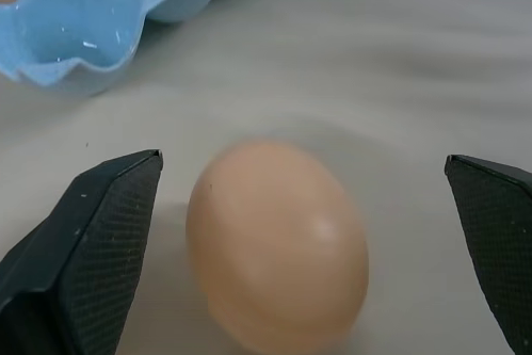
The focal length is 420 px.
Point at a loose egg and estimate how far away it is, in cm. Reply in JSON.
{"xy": [279, 246], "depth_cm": 8.4}
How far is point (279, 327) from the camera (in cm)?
8.1
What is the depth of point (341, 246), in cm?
9.1
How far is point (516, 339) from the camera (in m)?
0.07
